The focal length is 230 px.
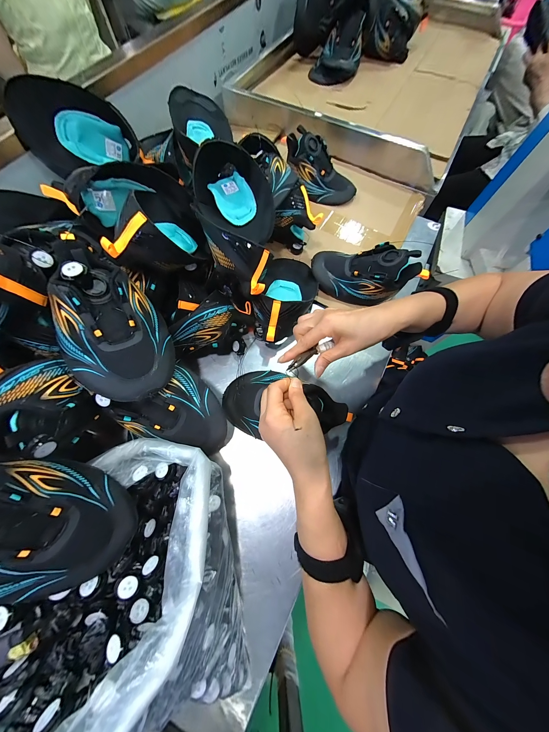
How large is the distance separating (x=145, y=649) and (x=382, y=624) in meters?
0.227

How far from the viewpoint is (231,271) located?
0.365 metres

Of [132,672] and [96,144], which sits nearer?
[132,672]

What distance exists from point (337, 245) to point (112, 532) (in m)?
0.648

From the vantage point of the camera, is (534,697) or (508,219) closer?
(534,697)

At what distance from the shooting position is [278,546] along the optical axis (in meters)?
0.345

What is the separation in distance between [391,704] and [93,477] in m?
0.335

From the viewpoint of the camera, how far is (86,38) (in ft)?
3.095

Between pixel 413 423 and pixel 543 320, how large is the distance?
148 millimetres

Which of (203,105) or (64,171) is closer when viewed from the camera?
(64,171)

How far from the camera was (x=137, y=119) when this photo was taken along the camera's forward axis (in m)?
0.528

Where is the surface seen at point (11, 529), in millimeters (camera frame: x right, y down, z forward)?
(-242, 151, 214)

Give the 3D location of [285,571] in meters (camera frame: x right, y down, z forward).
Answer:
(0.016, 0.297, 0.335)

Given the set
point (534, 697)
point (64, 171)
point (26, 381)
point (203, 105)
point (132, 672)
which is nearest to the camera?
point (534, 697)

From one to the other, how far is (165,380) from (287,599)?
0.350 metres

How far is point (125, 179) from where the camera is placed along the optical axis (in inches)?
14.97

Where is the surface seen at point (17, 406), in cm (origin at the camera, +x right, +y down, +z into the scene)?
(-27.7, 4.3, 25.0)

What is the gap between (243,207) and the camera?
0.427 metres

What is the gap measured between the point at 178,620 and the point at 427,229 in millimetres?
862

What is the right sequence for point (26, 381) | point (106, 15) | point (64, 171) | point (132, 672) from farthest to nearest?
point (106, 15)
point (64, 171)
point (26, 381)
point (132, 672)

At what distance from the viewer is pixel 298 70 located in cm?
77.5

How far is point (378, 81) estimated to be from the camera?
2.798ft

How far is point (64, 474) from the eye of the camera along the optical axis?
25.6 centimetres
